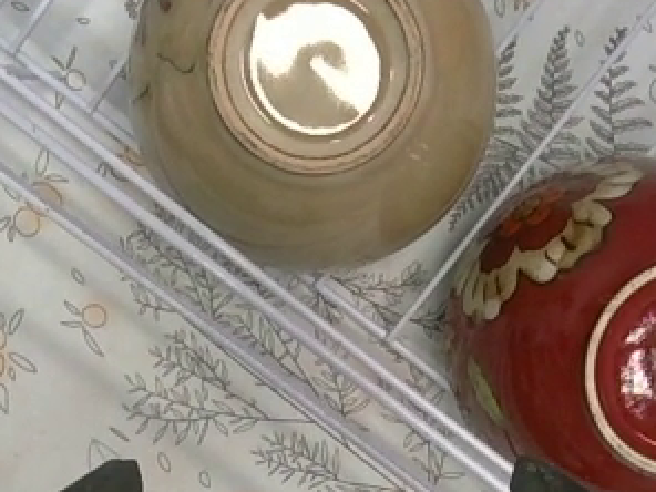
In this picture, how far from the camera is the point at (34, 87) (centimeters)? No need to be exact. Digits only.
30

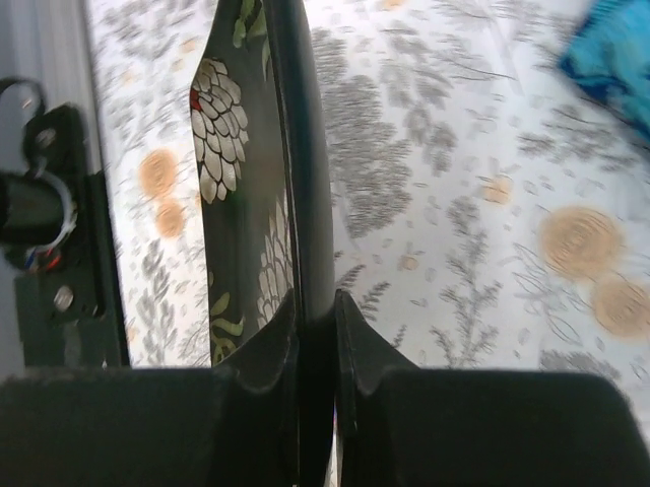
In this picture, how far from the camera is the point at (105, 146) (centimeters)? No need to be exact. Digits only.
35

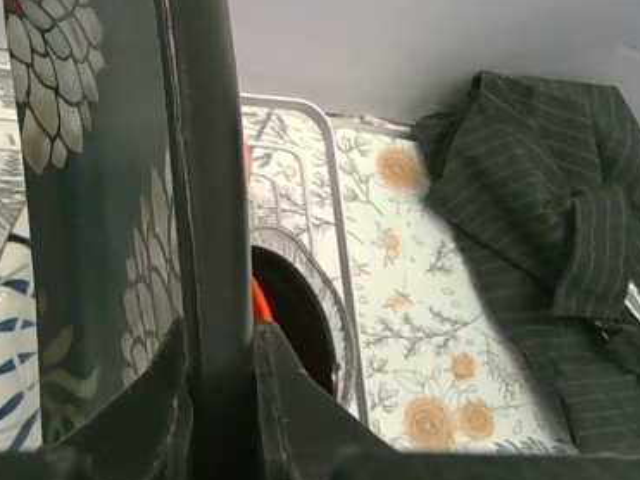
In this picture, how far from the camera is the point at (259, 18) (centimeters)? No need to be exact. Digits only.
48

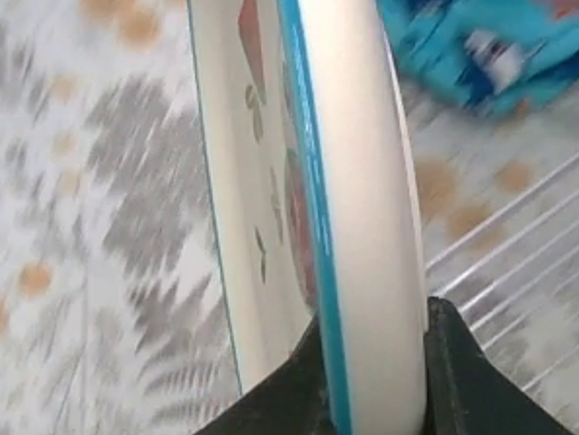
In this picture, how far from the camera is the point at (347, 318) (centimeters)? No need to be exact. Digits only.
9

